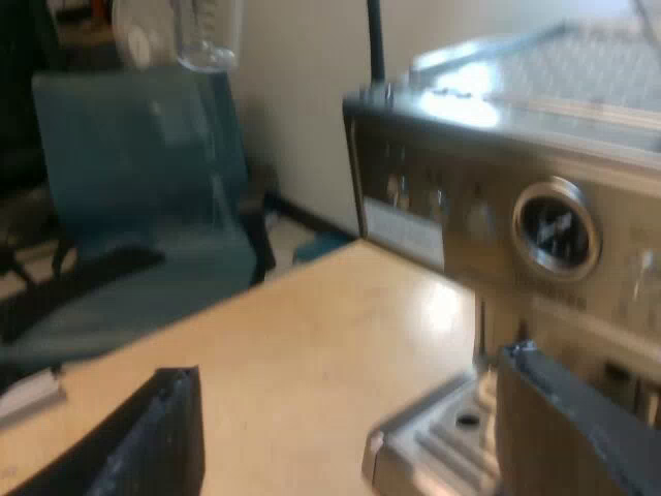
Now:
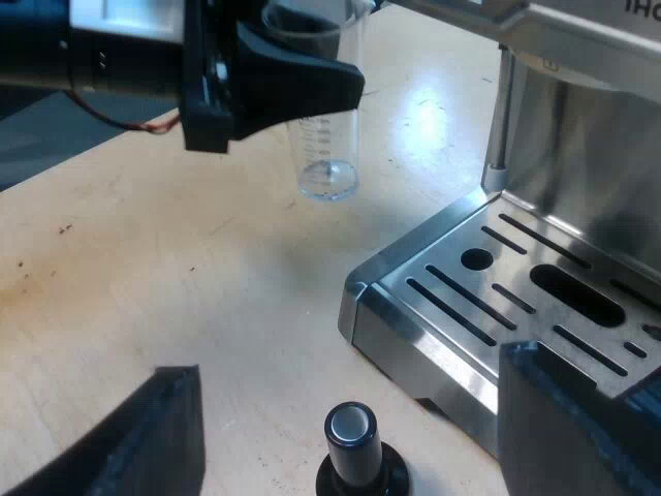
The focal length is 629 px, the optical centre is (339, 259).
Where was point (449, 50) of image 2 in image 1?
hidden
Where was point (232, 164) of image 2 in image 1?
[278, 337]
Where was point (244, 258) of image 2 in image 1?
[285, 415]
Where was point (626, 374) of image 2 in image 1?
out of view
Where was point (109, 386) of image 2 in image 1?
out of view
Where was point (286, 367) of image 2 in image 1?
out of view
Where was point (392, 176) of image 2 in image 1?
[406, 352]
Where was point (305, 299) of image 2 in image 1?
[334, 450]
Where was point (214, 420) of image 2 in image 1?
out of view
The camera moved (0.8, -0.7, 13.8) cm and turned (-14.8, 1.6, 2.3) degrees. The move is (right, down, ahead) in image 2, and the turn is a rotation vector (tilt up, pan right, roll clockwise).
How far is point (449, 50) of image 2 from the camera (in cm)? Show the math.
In image 1: hidden, so can't triangulate
Depth ≈ 66.6 cm
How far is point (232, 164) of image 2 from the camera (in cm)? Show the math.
In image 1: (278, 337)
Lens distortion: small
With the camera's turn undone = (278, 337) rotated by (14.8, -1.6, -2.3) degrees = (260, 176)
Shift in x = 260 − 232 = 28 px
Pixels from centre = 260 − 339 = -79 px
Depth = (focal length × move right − pixels from centre × move ahead) / shift = (629 × 0.8 − (-79) × 13.8) / 28 = (503.2 − (-1090.2)) / 28 = 1593.4 / 28 = 56.9 cm
